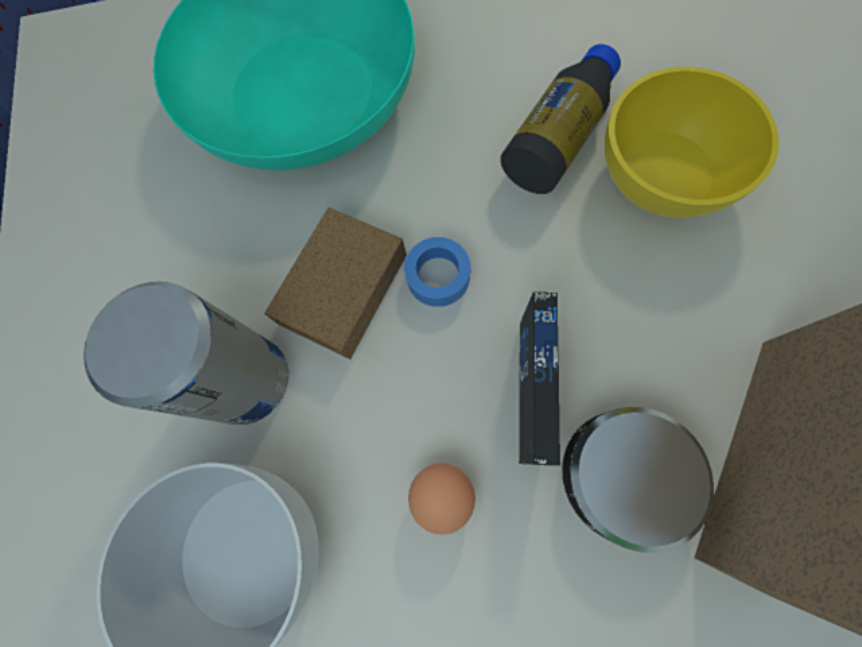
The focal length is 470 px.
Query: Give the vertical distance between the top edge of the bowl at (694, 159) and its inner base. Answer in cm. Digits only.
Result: 4
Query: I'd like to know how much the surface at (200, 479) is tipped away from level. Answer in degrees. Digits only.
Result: 83
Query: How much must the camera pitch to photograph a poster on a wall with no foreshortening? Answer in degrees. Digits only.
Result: 73
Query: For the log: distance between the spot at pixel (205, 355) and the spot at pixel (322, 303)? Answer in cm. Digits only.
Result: 11
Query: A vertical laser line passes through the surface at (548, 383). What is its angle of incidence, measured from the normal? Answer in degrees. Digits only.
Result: 0
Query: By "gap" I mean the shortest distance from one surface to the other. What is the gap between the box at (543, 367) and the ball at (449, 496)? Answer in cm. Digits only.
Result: 4
